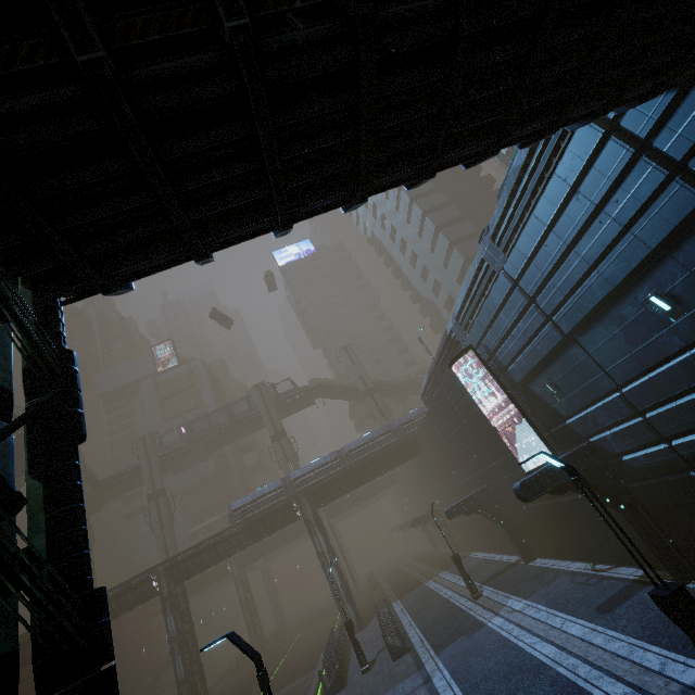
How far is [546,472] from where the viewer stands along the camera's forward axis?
13000 millimetres

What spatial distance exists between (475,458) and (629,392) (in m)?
15.3

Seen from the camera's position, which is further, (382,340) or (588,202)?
(382,340)

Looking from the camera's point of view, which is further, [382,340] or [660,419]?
[382,340]

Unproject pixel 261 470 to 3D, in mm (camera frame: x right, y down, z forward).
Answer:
(-16179, 23099, 65125)

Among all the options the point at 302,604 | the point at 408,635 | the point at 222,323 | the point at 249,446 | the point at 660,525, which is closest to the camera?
the point at 660,525

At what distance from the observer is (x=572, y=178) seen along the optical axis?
9953mm

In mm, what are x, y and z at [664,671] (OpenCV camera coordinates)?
(7928, 8118, 8703)

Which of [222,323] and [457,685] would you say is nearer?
[457,685]

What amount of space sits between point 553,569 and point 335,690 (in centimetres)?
1353

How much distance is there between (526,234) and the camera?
12.3m

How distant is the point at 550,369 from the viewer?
46.9 feet

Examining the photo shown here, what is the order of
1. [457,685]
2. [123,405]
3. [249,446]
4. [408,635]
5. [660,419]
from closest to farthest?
[660,419] → [457,685] → [408,635] → [249,446] → [123,405]

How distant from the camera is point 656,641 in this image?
9773 millimetres

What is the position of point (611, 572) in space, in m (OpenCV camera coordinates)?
(11.38, 9.70, 14.95)

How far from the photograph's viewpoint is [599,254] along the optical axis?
1013 cm

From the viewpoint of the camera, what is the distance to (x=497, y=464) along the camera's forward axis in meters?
21.6

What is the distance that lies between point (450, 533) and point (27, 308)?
42833mm

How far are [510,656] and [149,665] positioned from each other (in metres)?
51.5

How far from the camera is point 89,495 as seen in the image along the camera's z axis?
45312 mm

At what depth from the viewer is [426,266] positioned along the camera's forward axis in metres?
49.8

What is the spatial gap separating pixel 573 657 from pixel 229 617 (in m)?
80.5

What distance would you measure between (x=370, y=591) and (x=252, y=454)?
29138 mm
